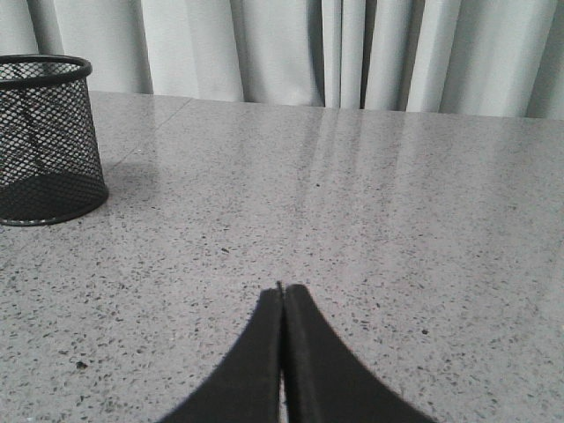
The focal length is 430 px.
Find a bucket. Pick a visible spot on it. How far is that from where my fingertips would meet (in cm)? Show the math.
Where the fingertips would meet: pixel (287, 319), depth ≈ 11.7 cm
Bucket: pixel (44, 141), depth ≈ 27.0 cm
Forward = object depth - fingertip depth = 27.0 - 11.7 = 15.3 cm
Right of the fingertips ≈ -15.0 cm
Down from the fingertips ≈ -7.0 cm
Total distance = √(forward² + right² + down²) = √(15.3² + (-15.0)² + (-7.0)²) = 22.5 cm
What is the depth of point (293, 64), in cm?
60.1
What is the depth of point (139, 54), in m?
0.606
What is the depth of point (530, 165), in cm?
42.1
